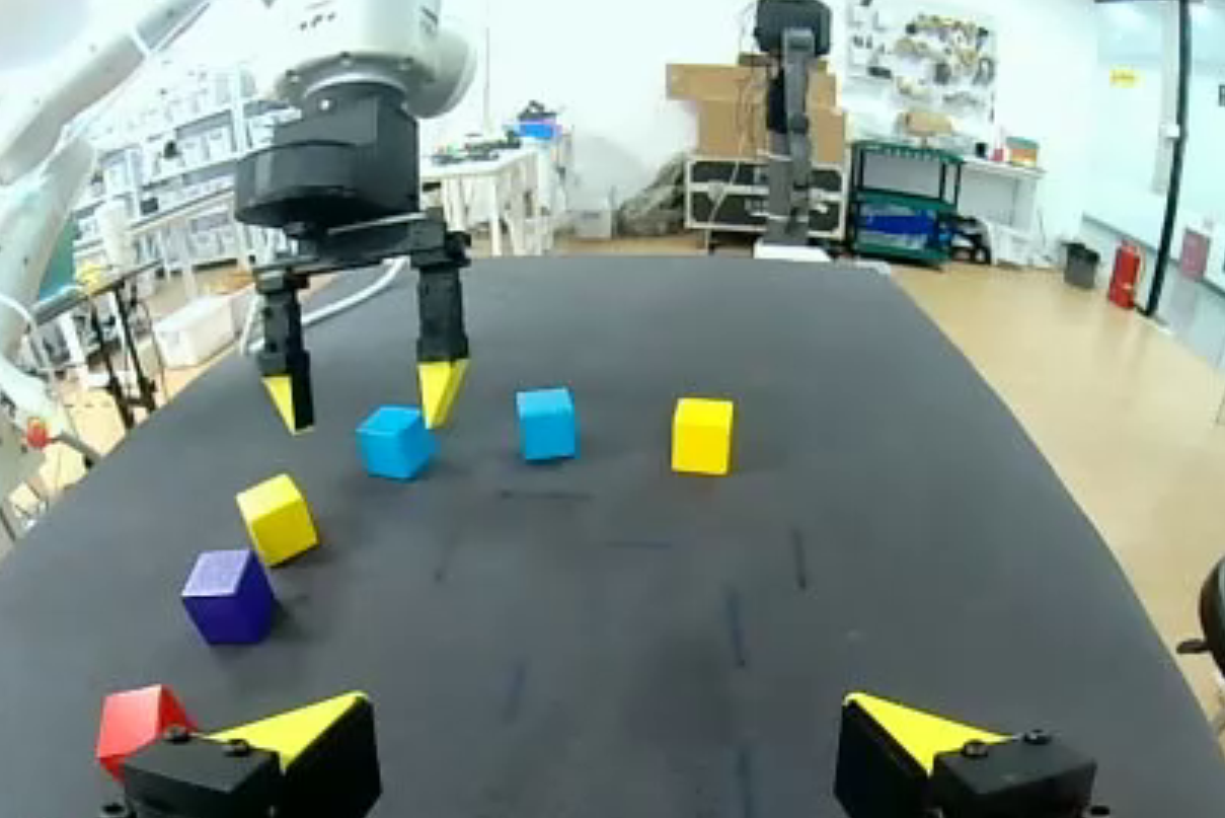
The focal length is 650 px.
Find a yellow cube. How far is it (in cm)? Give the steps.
Position in the image: (703, 430)
Edges: (702, 399), (702, 475)
Apparent span = 475 - 399 = 76 px
Physical span ≈ 4.1 cm
Distance from the camera = focal length * physical span / apparent span = 650 * 4.1 / 76 = 35.1 cm
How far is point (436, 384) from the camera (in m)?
0.32
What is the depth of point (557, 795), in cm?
19.1
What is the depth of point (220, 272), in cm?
393.2
